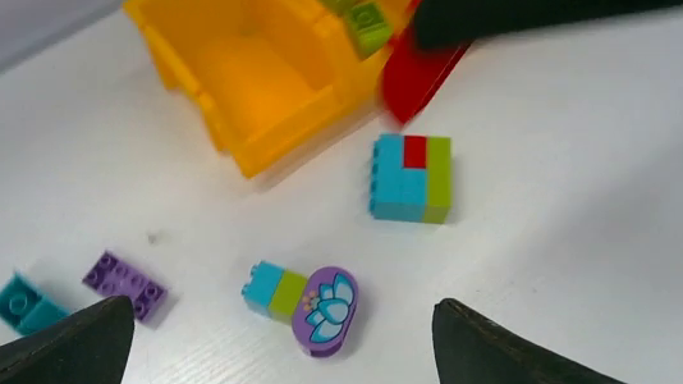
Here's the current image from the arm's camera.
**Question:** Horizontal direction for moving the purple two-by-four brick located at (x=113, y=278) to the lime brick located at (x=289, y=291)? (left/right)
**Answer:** right

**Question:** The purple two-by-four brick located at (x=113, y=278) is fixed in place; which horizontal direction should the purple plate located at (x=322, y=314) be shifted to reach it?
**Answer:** left

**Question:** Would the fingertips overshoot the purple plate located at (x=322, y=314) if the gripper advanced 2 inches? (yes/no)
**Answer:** no

